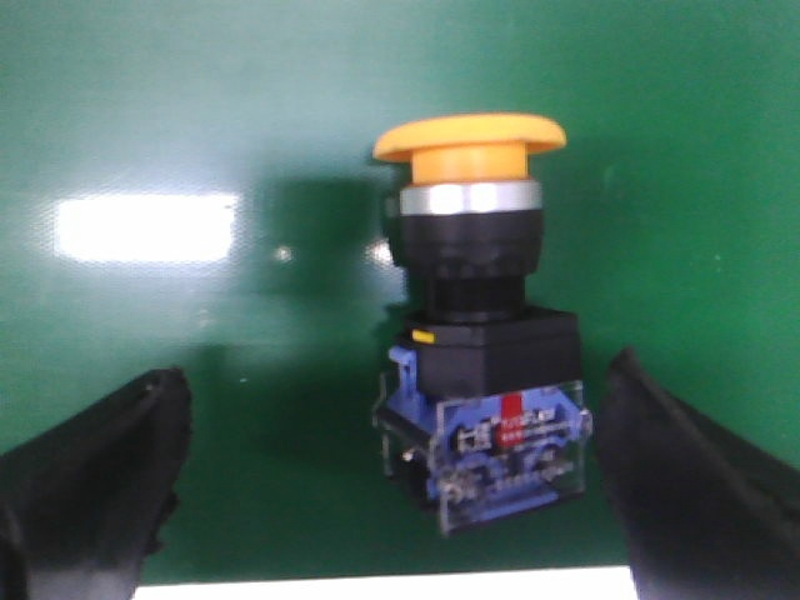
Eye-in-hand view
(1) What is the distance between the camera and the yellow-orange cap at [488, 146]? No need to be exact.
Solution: 0.12 metres
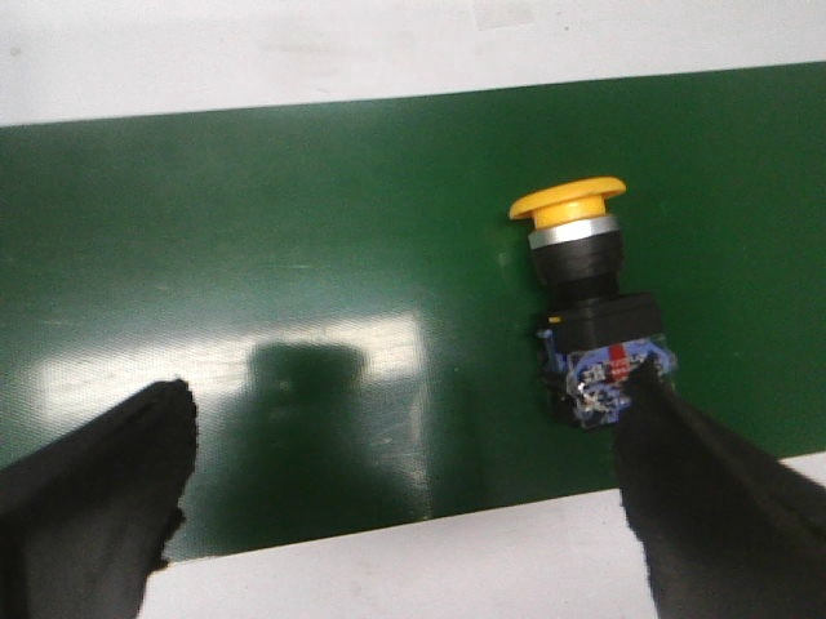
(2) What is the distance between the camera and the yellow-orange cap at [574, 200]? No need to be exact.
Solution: 0.21 metres
